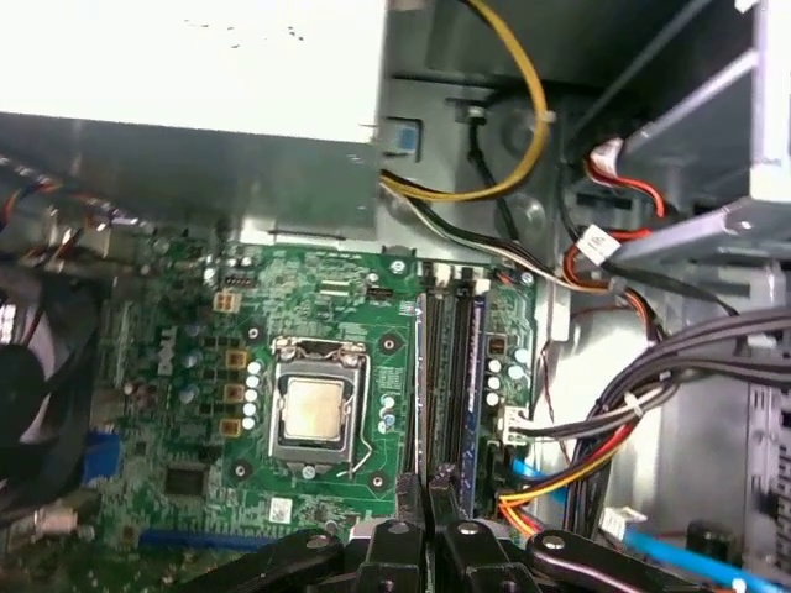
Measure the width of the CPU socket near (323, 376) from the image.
4.5 centimetres
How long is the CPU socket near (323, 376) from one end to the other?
7.0 centimetres
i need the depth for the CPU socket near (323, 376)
26.4 centimetres
